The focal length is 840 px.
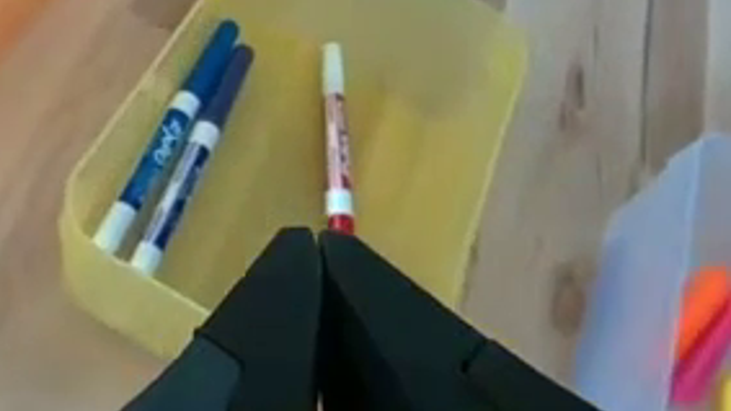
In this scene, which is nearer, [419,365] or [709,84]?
[419,365]

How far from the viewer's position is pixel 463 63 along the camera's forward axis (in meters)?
0.377

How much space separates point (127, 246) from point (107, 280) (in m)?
0.053

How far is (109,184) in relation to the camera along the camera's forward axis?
1.029 feet

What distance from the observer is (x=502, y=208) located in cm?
40.5

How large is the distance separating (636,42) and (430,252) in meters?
0.248

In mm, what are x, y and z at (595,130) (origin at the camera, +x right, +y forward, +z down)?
(119, 458, -40)

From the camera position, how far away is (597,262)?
1.365 ft

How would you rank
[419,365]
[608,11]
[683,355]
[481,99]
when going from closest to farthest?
[419,365] → [481,99] → [683,355] → [608,11]

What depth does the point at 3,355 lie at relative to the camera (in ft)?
0.907

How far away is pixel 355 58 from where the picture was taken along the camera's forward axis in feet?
1.291

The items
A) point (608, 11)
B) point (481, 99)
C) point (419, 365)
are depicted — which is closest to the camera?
point (419, 365)

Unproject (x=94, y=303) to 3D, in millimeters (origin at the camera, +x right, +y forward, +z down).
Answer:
(-95, 285, 34)

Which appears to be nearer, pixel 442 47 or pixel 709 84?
pixel 442 47

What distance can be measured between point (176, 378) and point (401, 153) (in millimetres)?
328

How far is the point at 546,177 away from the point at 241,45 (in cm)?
16.5

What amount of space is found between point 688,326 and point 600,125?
11.2 cm

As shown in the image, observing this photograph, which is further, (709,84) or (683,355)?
(709,84)

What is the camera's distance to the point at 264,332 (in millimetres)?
76

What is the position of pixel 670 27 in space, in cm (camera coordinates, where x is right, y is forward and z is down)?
(18.2, 52.8, -10.9)

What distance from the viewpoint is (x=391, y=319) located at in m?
0.081

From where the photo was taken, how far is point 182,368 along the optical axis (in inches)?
2.69

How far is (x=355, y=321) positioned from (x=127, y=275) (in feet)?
0.572
